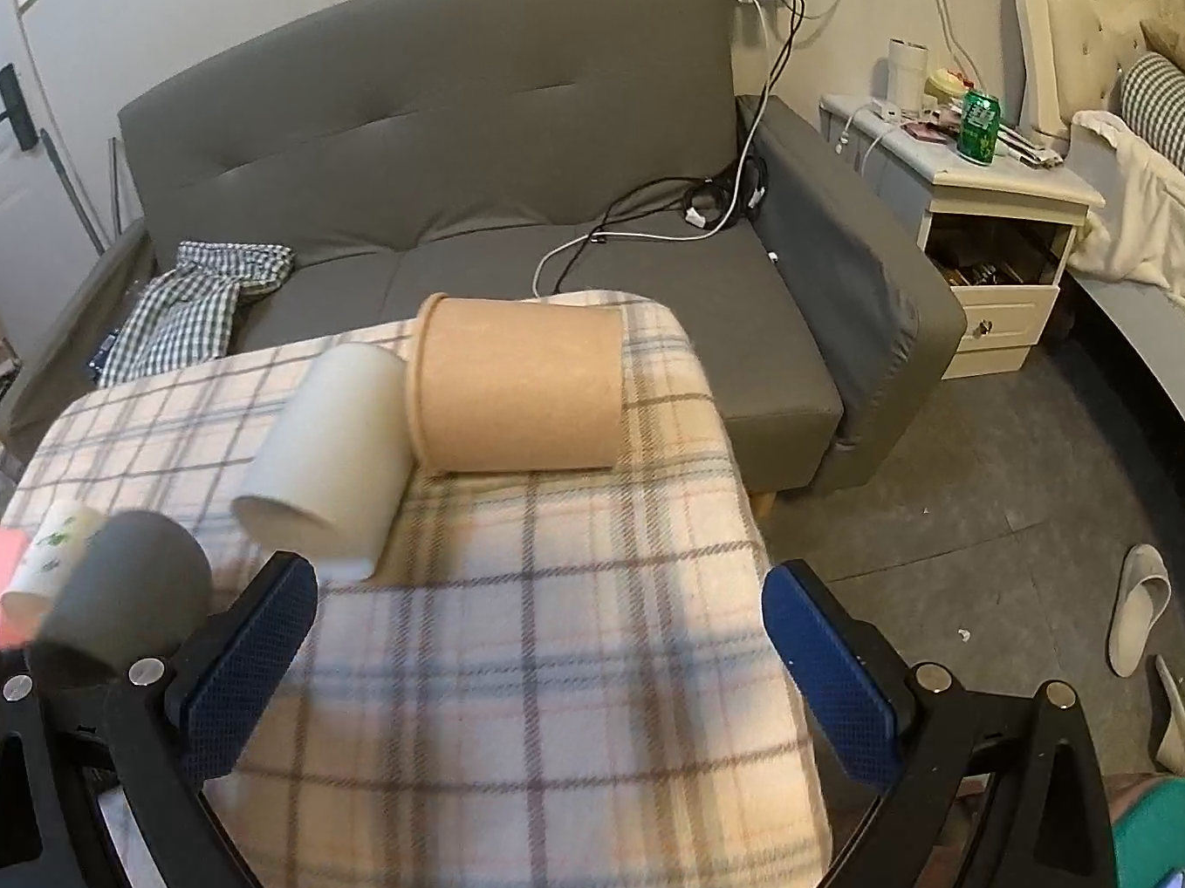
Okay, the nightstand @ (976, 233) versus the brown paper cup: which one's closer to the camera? The brown paper cup.
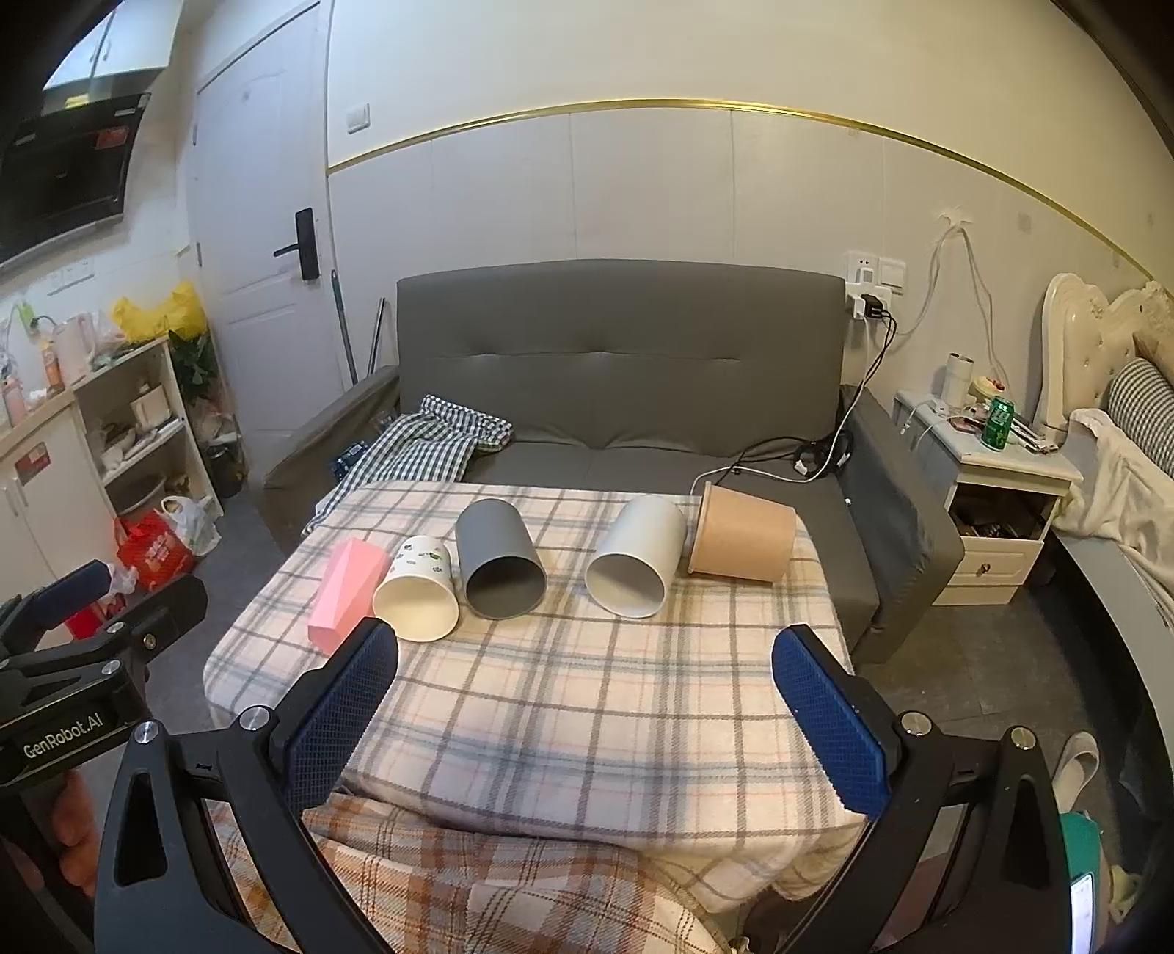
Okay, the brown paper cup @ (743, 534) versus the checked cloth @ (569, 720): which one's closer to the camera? The checked cloth.
